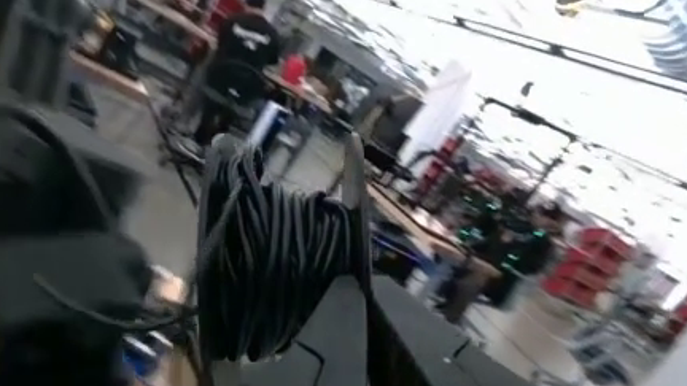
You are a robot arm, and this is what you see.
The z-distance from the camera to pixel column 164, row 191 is 340 cm.
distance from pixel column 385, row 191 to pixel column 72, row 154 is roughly 353 cm
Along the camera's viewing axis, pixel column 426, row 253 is 342 cm out.
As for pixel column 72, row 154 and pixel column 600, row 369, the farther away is pixel column 600, row 369.
